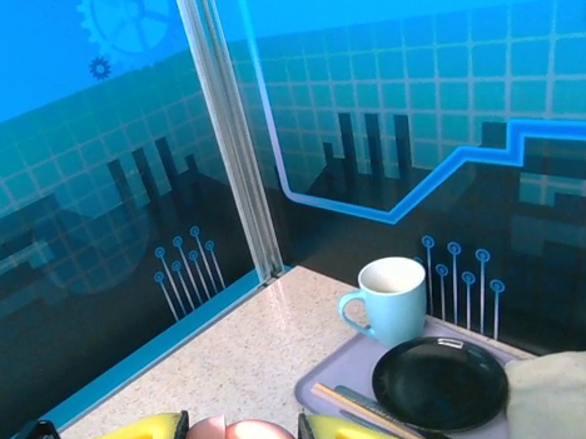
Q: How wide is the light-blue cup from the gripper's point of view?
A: Looks like 10.7 centimetres.
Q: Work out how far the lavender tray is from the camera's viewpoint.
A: 65.7 centimetres, roughly.
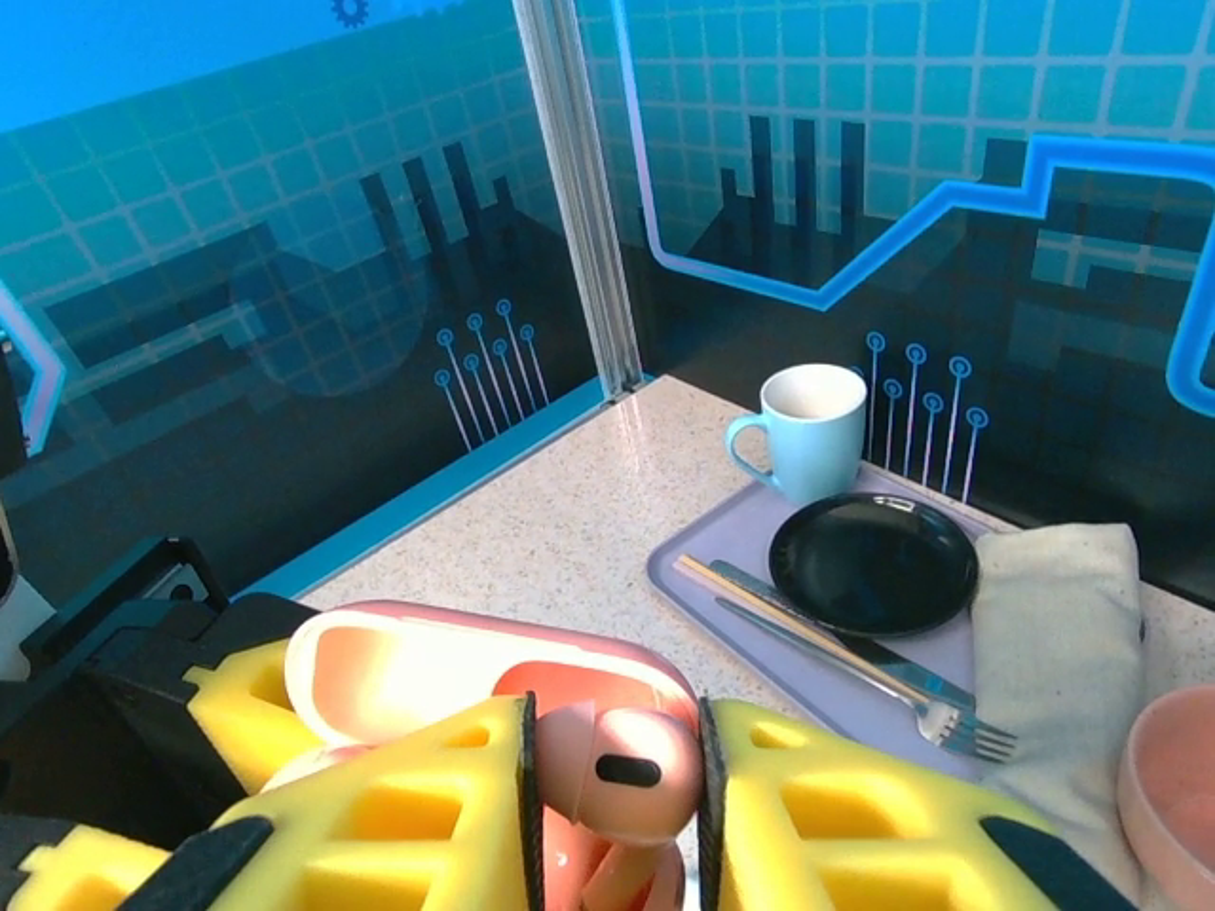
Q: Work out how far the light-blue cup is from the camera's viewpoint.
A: 62.8 centimetres, roughly.
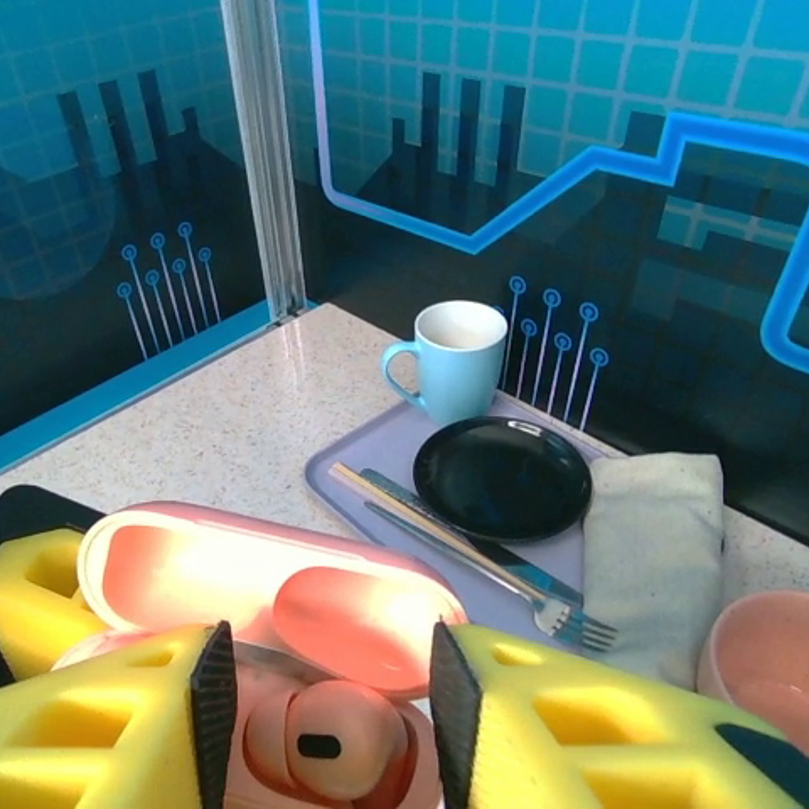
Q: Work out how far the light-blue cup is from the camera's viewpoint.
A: 63.3 centimetres, roughly.
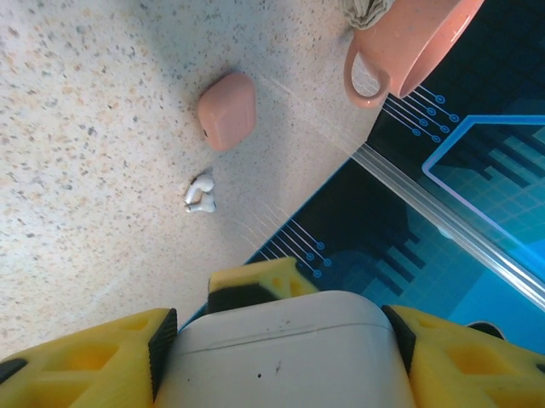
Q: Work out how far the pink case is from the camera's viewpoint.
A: 21.7 centimetres, roughly.
